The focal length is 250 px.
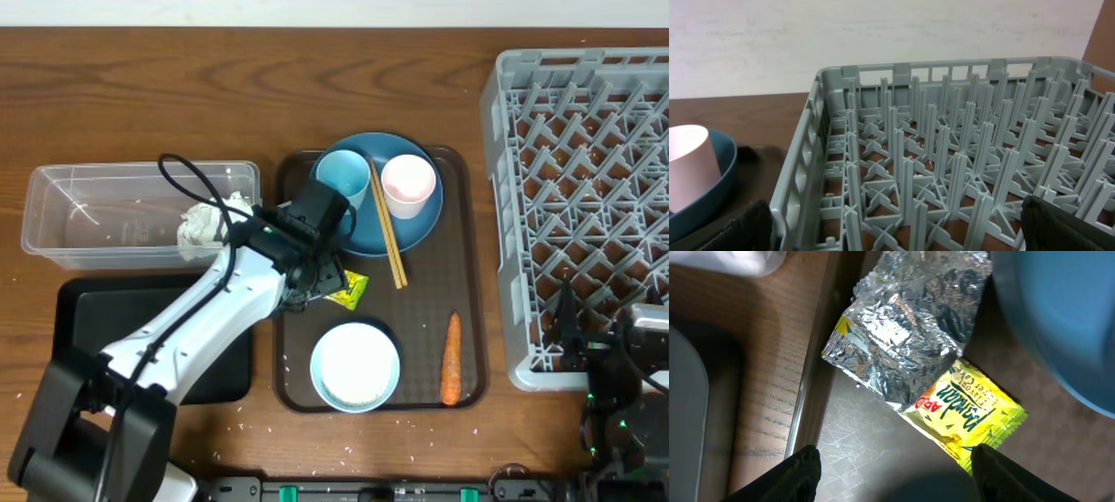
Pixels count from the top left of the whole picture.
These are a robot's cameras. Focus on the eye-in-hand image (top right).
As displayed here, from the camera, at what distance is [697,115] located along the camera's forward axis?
0.506 metres

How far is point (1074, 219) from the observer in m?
0.074

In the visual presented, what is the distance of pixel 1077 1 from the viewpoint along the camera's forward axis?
1.782 feet

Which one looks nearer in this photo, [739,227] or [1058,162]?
[739,227]

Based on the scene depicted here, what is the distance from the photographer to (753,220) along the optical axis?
8.3 centimetres

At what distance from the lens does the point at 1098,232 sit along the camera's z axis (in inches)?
2.60

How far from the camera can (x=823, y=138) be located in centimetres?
36.7

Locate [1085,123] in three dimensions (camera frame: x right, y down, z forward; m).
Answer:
(0.323, -0.004, 0.421)

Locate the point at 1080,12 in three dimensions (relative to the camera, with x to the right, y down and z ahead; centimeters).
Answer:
(41.5, -24.7, 55.5)

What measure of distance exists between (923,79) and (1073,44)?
0.392 m

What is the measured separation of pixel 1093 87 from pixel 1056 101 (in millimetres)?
59

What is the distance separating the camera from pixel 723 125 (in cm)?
47.0

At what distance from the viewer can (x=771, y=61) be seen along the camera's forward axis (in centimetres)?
54.9

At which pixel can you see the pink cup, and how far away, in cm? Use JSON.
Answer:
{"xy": [677, 163], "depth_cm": 24.5}

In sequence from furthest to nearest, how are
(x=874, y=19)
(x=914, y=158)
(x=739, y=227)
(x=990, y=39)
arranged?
(x=990, y=39) → (x=874, y=19) → (x=914, y=158) → (x=739, y=227)

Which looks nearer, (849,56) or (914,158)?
(914,158)

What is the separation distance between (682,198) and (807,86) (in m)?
0.361

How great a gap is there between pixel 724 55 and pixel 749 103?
4.37 inches
